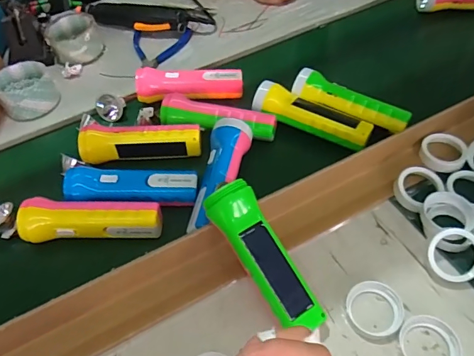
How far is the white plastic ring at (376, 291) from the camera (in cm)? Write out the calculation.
Edge pixels: (345, 309), (404, 310)
Actual size: about 5.8 cm
Size in pixels = sqrt((404 - 345)^2 + (310 - 309)^2) = 59 px
Focal length: about 420 px
Distance = focal length * actual size / size in pixels = 420 * 5.8 / 59 = 41.3 cm
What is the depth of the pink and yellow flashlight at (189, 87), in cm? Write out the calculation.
Edge pixels: (135, 84), (243, 84)
Actual size: about 16.3 cm
Size in pixels = 243 - 135 = 108 px
Distance = focal length * actual size / size in pixels = 420 * 16.3 / 108 = 63.4 cm
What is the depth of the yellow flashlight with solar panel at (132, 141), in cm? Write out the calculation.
Edge pixels: (77, 143), (201, 143)
Actual size: about 16.5 cm
Size in pixels = 201 - 77 = 124 px
Distance = focal length * actual size / size in pixels = 420 * 16.5 / 124 = 55.9 cm
